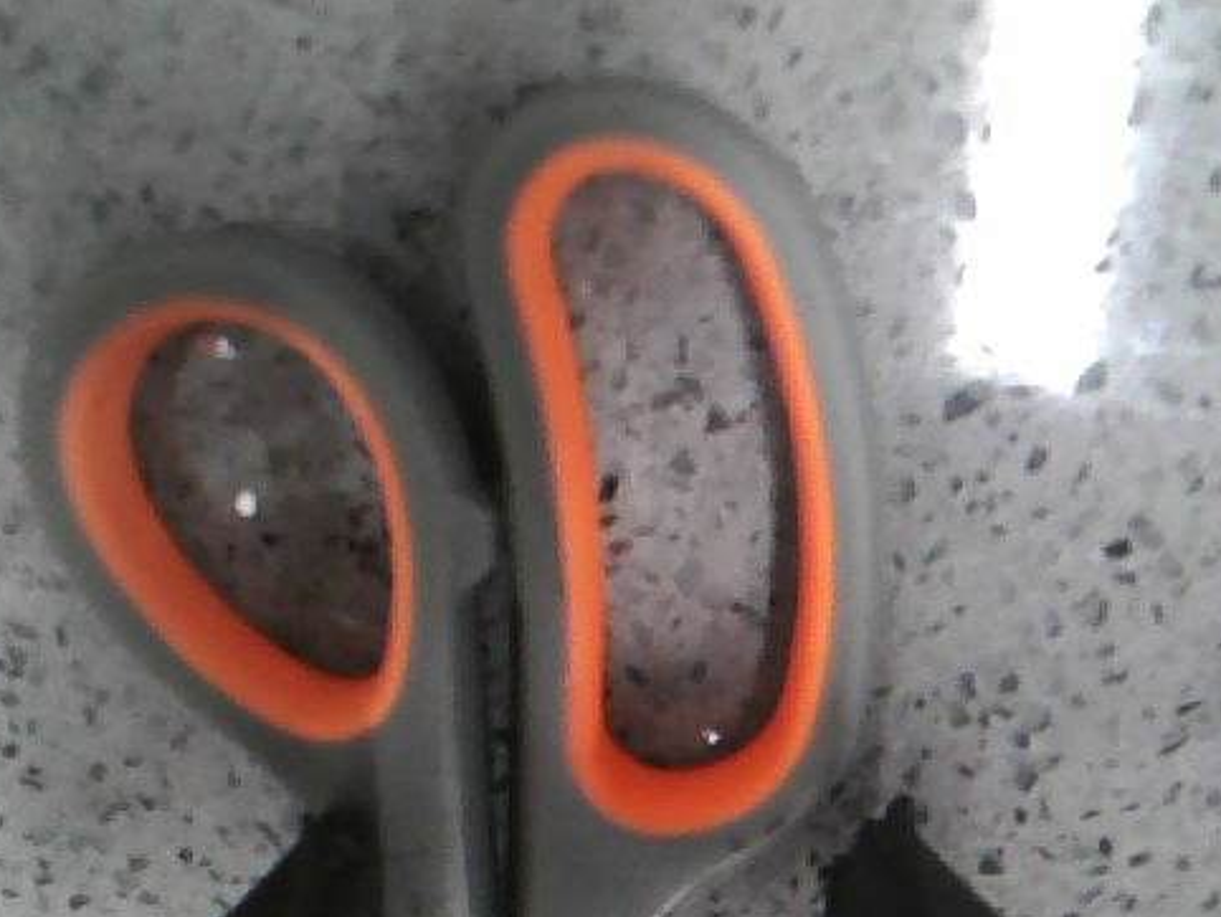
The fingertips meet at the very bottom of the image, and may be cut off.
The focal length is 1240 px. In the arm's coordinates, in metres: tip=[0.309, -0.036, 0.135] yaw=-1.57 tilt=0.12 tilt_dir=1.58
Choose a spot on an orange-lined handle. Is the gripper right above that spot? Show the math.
Orange-lined handle: at (639, 794)
Spot straight below the gripper: (618, 866)
Gap right in the image ≈ 0.002 m
Gap up in the image ≈ 0.007 m
Image right, in the arm's axes = (cos(yaw), sin(yaw)) = (cos(-1.57), sin(-1.57)) = (0.001, -1.000)
Image up, in the arm's axes = (-sin(yaw), cos(yaw)) = (1.000, 0.001)
Move = gap right · image right + gap up · image up = 0.002 · (0.001, -1.000) + 0.007 · (1.000, 0.001) = (0.007, -0.002) m
New position = tip + move = (0.309, -0.036) + (0.007, -0.002) = (0.316, -0.038) m
Distance to move = √(0.007² + (-0.002)²) = 0.007 m
Lined up (within 0.02 m)? 0.007 < 0.02, so yes
